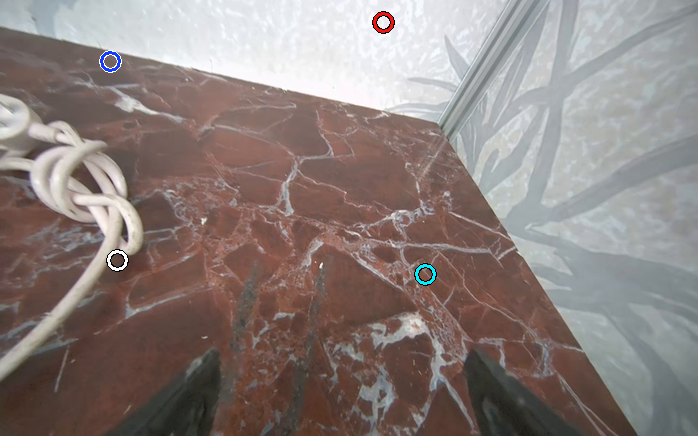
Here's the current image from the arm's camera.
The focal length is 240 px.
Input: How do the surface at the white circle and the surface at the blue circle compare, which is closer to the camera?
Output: The surface at the white circle
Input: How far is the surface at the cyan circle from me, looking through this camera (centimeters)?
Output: 23.5 centimetres
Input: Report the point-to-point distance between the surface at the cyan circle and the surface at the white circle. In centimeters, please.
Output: 24.3 centimetres
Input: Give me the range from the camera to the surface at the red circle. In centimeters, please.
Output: 36.0 centimetres
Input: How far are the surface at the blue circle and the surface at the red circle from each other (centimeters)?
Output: 35.6 centimetres
